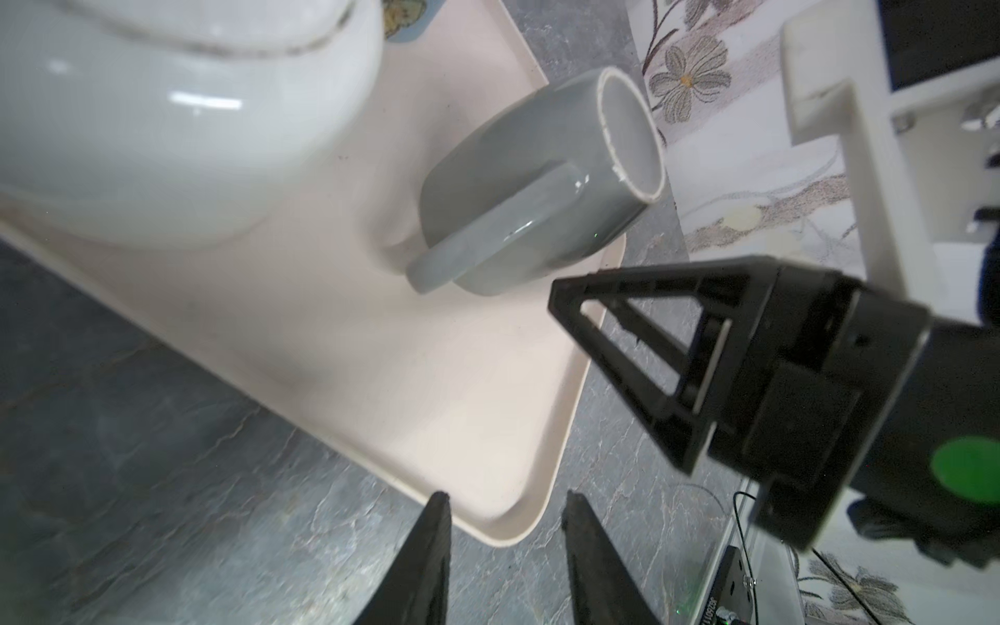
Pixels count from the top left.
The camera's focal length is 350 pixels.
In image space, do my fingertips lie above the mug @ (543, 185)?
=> no
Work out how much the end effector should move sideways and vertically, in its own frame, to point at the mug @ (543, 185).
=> 0.5 in to the right and 2.7 in up
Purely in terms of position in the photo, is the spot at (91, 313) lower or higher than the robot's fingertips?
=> higher
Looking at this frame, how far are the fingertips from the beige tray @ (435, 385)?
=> 3.4 in
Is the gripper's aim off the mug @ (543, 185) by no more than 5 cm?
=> no
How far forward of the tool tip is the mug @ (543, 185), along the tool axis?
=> 2.7 in
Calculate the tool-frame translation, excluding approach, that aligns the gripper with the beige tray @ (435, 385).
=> 1.4 in to the left and 0.9 in down
